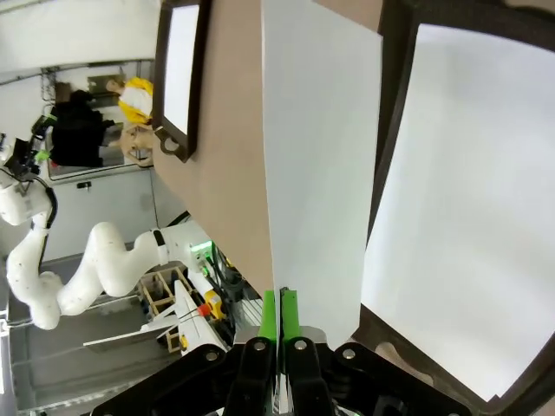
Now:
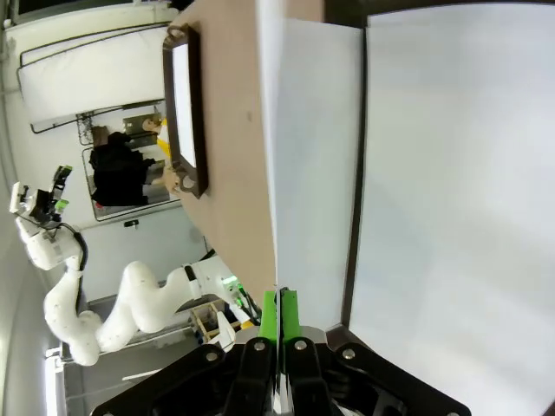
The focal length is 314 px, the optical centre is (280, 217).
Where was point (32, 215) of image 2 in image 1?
[7, 165]
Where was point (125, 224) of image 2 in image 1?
[77, 186]
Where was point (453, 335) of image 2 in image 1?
[454, 298]
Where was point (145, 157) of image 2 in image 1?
[105, 118]
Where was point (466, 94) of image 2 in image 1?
[493, 107]
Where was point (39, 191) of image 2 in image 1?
[17, 140]
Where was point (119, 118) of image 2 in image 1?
[83, 76]
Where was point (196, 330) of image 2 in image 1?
[142, 299]
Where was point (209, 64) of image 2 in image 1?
[220, 30]
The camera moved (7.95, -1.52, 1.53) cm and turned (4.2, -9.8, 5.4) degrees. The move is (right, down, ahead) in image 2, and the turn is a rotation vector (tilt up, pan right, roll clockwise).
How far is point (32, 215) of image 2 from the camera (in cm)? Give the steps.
Same point in image 1: (7, 165)
Lens distortion: too large to triangulate
Depth ≈ 61.5 cm
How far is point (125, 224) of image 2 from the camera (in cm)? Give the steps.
Same point in image 1: (77, 186)
Lens distortion: too large to triangulate
Depth ≈ 430.2 cm
